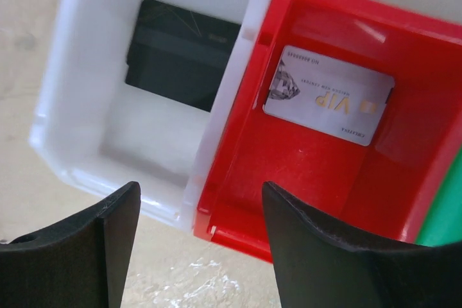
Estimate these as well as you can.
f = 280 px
what sideways move puts the gripper in line with the red bin located at column 286, row 167?

right: 0.071 m

Please estimate how far the white bin located at column 86, row 128 lies ahead of the gripper tips along its pointing axis.

0.076 m

How much more forward travel do the fingers need to be level with the VIP card located at column 326, row 95?

0.095 m

you're the gripper. is the green bin located at column 448, row 219 less than 0.09 m from your fingertips? Answer yes or no.

no

how far sideways is the VIP card located at column 326, row 95 from the tool tip

right: 0.100 m

Are my finger tips less than 0.08 m off from the black card located at column 183, row 53? Answer yes or no.

no

Forward gap along the gripper's axis between gripper tips and the red bin located at column 286, row 167?

0.059 m

Does aligning the hand with the white bin located at column 86, row 128 involve moving right? Answer yes or no.

no

